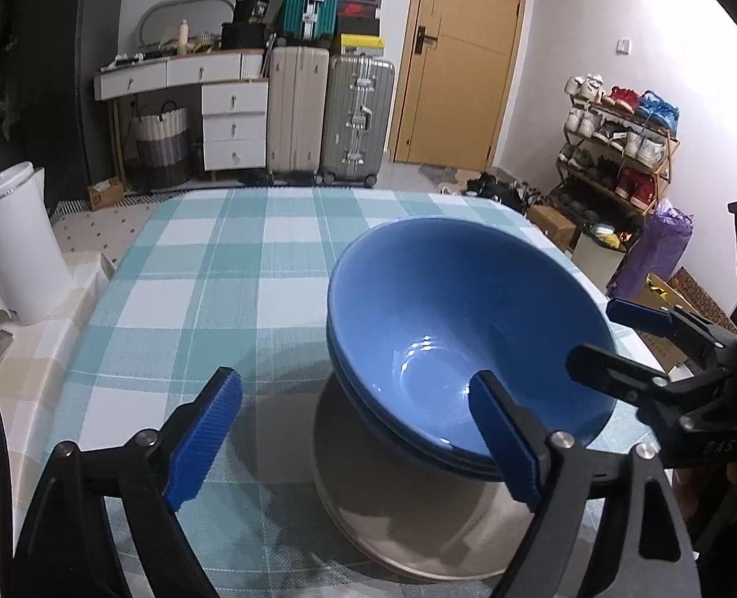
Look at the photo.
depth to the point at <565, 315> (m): 0.19
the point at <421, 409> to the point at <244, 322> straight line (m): 0.20
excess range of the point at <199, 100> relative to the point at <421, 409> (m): 1.40
